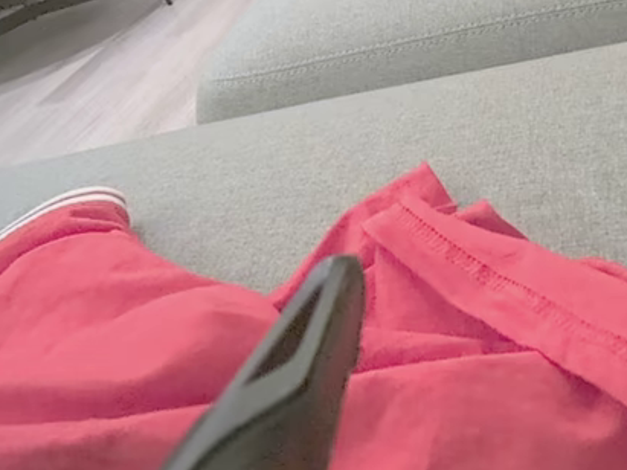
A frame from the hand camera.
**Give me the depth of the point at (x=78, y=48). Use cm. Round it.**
242 cm

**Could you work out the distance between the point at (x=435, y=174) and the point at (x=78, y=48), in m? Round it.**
2.27 m

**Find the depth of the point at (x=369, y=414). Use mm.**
216 mm

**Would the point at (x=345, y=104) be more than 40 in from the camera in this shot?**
no

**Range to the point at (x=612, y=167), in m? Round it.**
0.31 m

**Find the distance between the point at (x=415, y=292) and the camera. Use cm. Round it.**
26 cm

